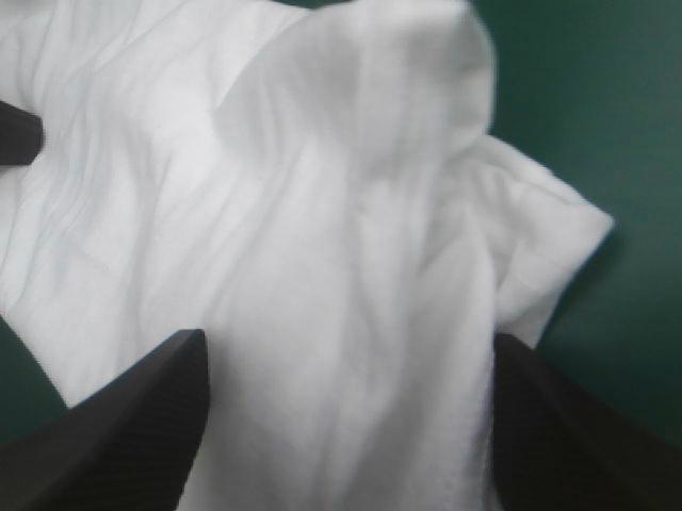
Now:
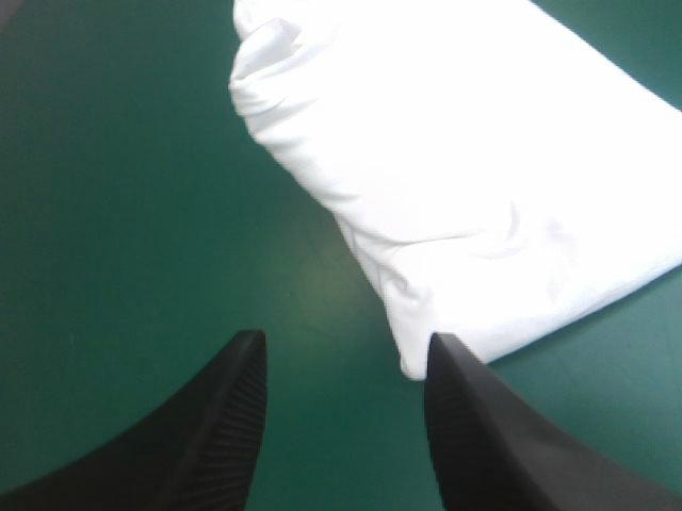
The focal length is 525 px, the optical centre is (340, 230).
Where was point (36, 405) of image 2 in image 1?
out of view
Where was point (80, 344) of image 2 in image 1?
out of view
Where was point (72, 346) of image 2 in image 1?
out of view
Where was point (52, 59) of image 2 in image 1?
out of view
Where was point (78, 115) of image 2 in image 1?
out of view
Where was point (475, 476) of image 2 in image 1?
on the gripper
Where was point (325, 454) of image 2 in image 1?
out of view
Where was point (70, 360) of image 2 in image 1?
out of view
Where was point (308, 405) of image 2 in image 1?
out of view
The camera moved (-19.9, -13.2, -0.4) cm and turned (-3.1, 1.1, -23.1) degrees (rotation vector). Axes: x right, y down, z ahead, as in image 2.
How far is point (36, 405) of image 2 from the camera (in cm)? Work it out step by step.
In image 1: out of view, so can't triangulate
Depth ≈ 37.4 cm
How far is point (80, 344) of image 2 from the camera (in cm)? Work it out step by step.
In image 1: out of view, so can't triangulate
Depth ≈ 37.3 cm
